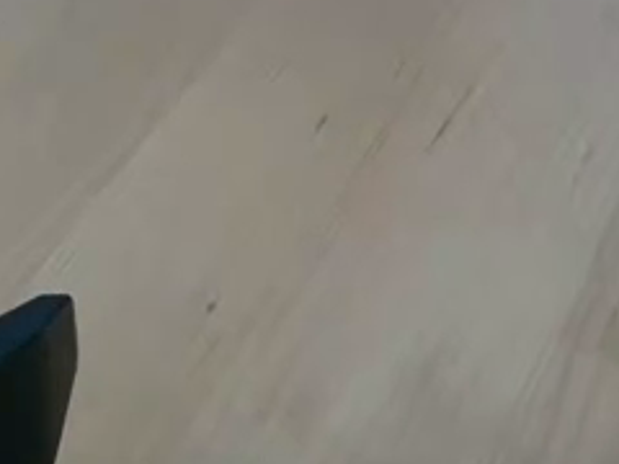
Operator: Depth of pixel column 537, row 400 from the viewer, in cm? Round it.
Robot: 14
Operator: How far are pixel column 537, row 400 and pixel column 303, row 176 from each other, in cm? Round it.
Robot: 6
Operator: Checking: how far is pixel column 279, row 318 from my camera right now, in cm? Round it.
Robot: 15
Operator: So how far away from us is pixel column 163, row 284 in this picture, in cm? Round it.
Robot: 16
